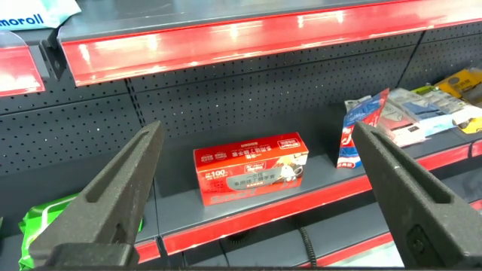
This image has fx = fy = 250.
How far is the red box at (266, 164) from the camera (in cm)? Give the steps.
Actual span ≈ 23.4 cm
Edges: (197, 178), (307, 156)
Span in the image = √((307 - 197)² + (178 - 156)²) = 112 px
Depth = focal length × actual span / span in the image = 250 × 23.4 / 112 = 52.2 cm
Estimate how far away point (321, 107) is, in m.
0.84
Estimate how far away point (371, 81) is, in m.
0.84
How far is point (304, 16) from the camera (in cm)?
28.1
